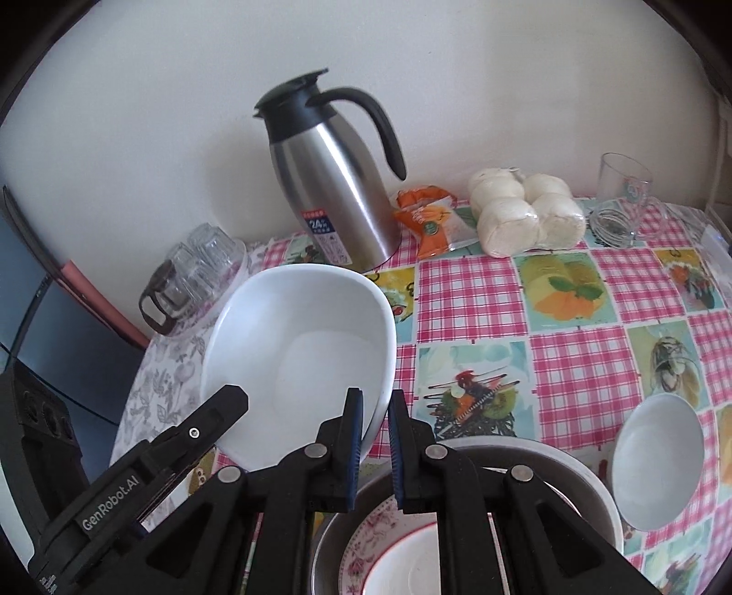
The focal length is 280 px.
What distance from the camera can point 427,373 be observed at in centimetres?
27.9

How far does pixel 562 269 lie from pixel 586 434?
198 millimetres

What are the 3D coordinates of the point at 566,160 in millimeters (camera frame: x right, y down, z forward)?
(327, -273, 329)

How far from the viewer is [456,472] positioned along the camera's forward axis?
0.067 meters

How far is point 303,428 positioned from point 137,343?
5.200ft

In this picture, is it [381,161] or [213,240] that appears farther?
[213,240]

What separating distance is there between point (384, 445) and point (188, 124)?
24.45 inches

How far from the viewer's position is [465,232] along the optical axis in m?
0.340

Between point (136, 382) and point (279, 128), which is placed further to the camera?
point (136, 382)

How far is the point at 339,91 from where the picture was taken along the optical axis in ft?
0.719

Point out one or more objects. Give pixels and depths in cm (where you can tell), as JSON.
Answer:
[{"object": "orange packet", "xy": [425, 215], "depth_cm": 35.5}, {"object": "steel thermos jug", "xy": [329, 183], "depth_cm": 29.4}, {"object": "glass mug", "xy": [621, 192]}, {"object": "floral plate", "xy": [370, 536], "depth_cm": 16.4}, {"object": "smaller white bowl", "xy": [658, 462]}, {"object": "small white dish", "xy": [402, 568]}]

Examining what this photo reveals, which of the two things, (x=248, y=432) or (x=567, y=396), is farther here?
(x=567, y=396)

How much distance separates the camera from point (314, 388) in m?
0.169

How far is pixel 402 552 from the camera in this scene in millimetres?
124

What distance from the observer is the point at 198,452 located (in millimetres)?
104

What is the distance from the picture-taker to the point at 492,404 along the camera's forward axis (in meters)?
0.239

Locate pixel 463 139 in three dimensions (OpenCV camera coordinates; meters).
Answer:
(0.144, -0.287, 0.355)

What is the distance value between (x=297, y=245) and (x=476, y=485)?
1.643 ft
